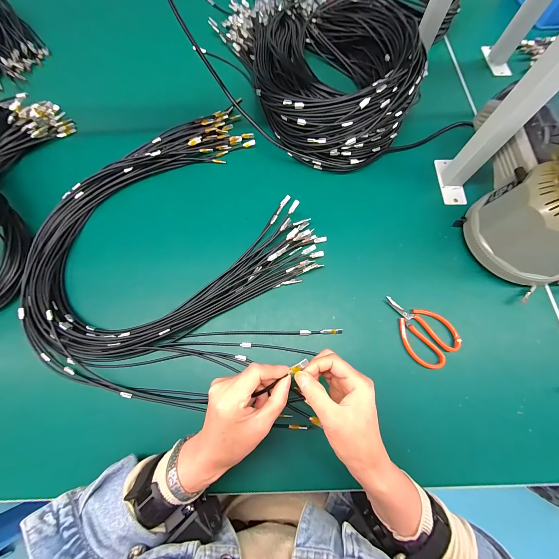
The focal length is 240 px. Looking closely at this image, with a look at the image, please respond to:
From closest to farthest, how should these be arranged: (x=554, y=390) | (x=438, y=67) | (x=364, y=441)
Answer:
(x=364, y=441)
(x=554, y=390)
(x=438, y=67)

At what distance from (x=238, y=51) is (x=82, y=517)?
0.877m

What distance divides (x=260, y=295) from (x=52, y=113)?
624 mm

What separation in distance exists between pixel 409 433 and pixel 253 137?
56.9 cm

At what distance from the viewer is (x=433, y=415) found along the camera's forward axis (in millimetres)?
331

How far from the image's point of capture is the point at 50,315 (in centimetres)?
36.4

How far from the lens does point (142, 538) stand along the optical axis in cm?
23.9

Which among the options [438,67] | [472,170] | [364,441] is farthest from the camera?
[438,67]

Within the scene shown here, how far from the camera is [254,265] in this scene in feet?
1.293

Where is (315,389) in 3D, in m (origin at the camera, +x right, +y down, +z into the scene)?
(0.035, 0.106, 0.235)

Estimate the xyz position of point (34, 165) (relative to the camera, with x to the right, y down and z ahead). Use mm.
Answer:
(-498, -232, 493)

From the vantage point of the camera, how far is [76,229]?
1.443 ft

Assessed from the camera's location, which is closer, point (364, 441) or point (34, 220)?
point (364, 441)

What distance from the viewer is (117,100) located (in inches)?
23.06

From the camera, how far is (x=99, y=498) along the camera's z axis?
0.265 metres

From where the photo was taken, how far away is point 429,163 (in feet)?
1.490

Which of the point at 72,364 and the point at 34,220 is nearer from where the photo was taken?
the point at 72,364

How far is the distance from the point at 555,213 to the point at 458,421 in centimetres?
29.0

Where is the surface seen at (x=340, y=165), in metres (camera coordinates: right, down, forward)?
(0.115, -0.215, 0.458)

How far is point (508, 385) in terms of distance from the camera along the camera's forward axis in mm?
339

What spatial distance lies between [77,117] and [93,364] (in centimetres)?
55.3

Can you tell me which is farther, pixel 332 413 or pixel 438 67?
pixel 438 67

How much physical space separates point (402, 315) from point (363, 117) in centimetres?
32.2
